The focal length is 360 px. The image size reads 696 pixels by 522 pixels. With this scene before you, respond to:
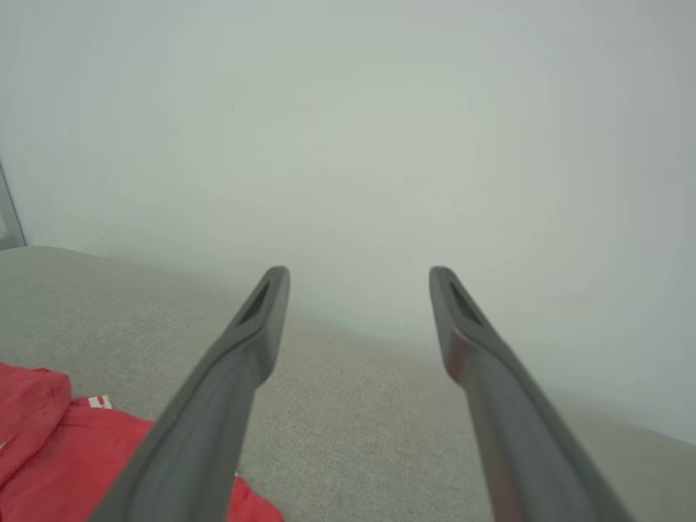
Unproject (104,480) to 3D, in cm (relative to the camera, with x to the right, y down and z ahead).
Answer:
(-17.2, 15.5, 24.8)

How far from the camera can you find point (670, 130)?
1.208ft

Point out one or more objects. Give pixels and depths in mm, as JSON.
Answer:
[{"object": "garment", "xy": [10, 449], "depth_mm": 250}]

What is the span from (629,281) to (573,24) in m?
0.318

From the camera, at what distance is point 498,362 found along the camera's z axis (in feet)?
0.243

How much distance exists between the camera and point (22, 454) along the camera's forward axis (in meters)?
0.252

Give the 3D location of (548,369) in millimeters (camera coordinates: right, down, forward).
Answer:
(306, 165, 529)

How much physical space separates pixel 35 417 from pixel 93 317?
185 millimetres

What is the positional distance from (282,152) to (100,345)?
0.354 metres

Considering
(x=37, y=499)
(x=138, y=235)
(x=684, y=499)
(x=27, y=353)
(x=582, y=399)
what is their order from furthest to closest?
(x=138, y=235)
(x=582, y=399)
(x=27, y=353)
(x=684, y=499)
(x=37, y=499)

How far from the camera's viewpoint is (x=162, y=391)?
34.2 cm

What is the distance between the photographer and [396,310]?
1.935ft

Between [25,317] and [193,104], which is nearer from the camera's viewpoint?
[25,317]

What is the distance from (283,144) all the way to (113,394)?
39.3 cm

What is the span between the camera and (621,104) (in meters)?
0.377

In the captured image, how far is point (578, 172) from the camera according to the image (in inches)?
16.41

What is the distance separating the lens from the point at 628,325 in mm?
462

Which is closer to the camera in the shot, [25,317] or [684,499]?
[684,499]
